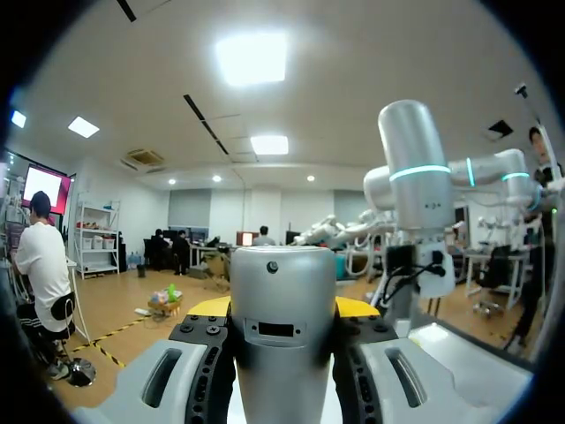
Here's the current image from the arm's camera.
Answer this for the image: the point at (x=163, y=241) closer to the camera than the point at (x=199, y=203)?
Yes
From the camera, how far is the point at (x=428, y=187)? I need it in centimeters. Round it. Spell it out.
Eighteen centimetres
The point at (x=246, y=155) or the point at (x=440, y=166): which one is nearer the camera?
The point at (x=440, y=166)
Along the viewing direction, how far away is the point at (x=155, y=236)? I need it in centimeters. Round it. Spell it out.
Four hundred twenty-seven centimetres
How far from the camera would you say the point at (x=268, y=162) is? I need it in centimeters. Round it. Spell it out.
Three hundred seventy-seven centimetres
Could you tell me how far apart the point at (x=163, y=241) and the point at (x=440, y=166) really are? I need it in centimeters. Round it. Spell it out.
Five hundred forty-nine centimetres
I'd like to know the distance between the point at (x=155, y=236) and the point at (x=268, y=162). I need it in centimeters. Round it. Spell it out.
Three hundred seventy centimetres
